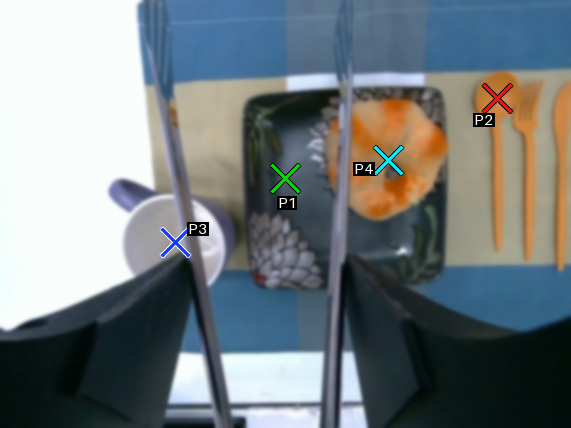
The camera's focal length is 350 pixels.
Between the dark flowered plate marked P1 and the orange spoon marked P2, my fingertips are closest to the dark flowered plate.
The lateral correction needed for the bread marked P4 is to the right.
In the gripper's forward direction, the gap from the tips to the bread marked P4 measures 153 mm.
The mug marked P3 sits 212 mm from the gripper's fingertips.
